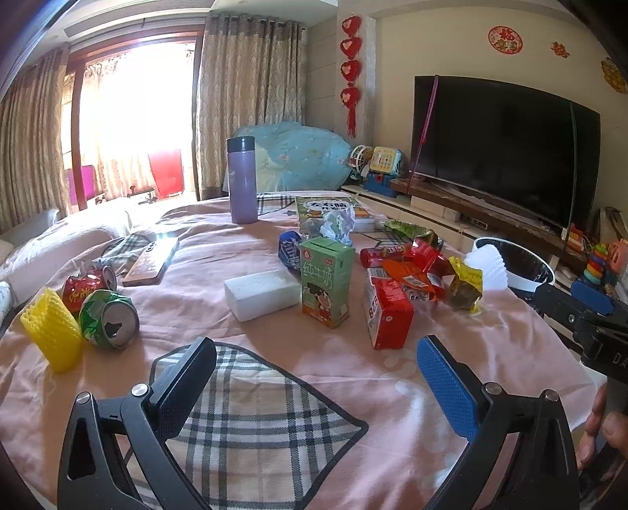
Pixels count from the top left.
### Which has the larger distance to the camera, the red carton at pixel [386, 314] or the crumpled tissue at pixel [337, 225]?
the crumpled tissue

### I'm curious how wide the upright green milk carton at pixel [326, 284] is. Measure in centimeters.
5.7 cm

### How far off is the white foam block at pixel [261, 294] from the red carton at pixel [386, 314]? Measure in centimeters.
14.9 cm

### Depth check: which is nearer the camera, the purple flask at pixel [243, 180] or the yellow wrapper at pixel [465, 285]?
the yellow wrapper

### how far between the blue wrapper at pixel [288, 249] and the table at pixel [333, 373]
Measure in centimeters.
21.7 cm

